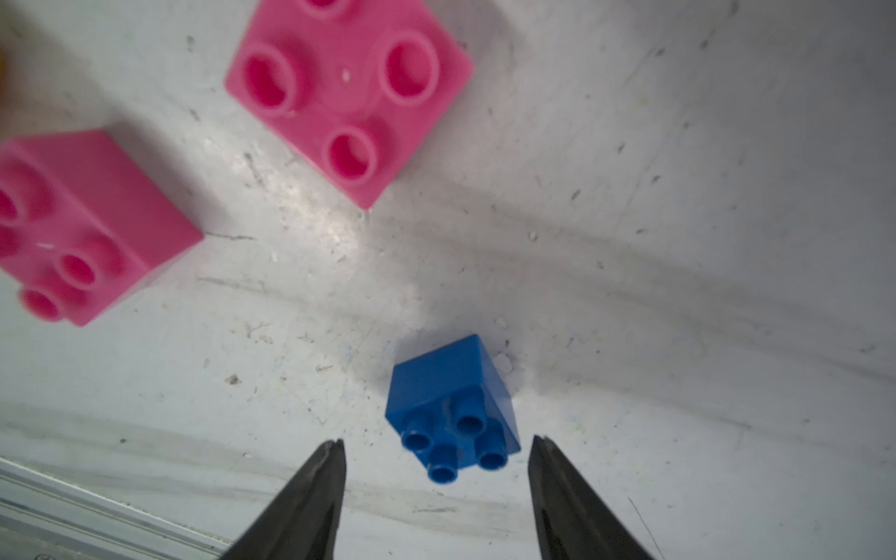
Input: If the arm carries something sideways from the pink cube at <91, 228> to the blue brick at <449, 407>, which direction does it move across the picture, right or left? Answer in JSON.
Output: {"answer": "right"}
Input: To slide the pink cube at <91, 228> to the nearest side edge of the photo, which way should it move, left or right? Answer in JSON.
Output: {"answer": "left"}
